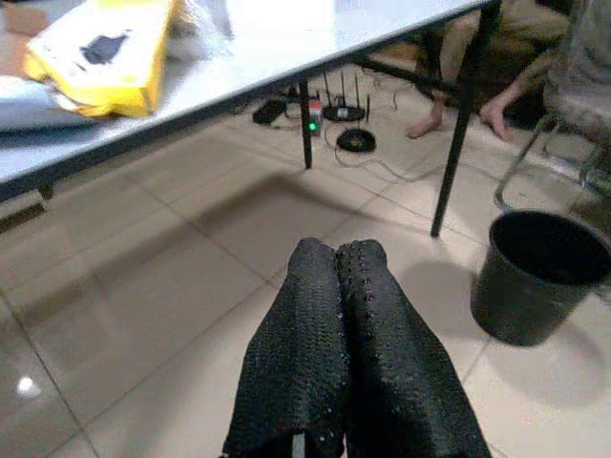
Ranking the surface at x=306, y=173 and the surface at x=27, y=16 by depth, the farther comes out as the surface at x=306, y=173.
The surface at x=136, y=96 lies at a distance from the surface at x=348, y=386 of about 0.342 m.
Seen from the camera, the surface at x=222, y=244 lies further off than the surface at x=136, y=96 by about 0.829 m.
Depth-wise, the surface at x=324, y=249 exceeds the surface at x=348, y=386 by 0.033 m.
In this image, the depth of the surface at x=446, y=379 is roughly 0.060 m.
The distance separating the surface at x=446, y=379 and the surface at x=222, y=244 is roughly 1.136 m.
